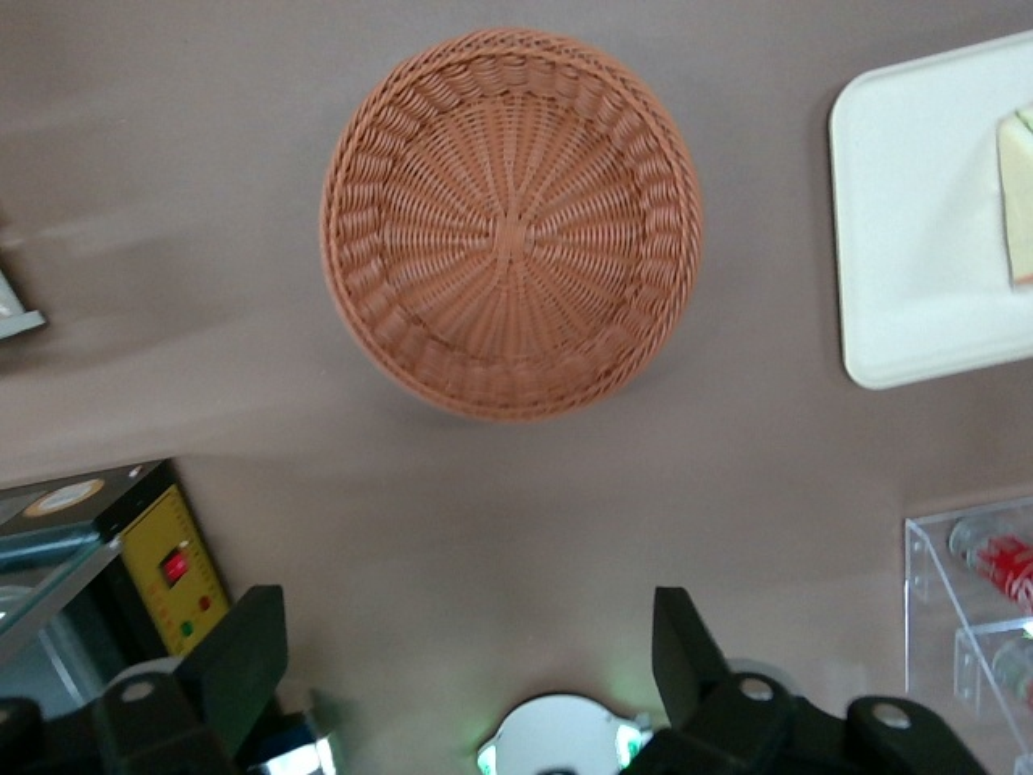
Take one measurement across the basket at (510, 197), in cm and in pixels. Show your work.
Actual span ≈ 28.7 cm
Opposite edges: (322, 225), (699, 225)
Apparent span = 699 - 322 = 377 px
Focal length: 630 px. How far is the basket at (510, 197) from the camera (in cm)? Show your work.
Depth = focal length · actual span / apparent span = 630 · 28.7 / 377 = 48.0 cm
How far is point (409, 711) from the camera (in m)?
0.71
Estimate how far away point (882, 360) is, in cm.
57.0
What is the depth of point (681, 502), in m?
0.62
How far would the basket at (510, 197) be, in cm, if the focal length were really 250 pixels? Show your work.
Depth = focal length · actual span / apparent span = 250 · 28.7 / 377 = 19.0 cm
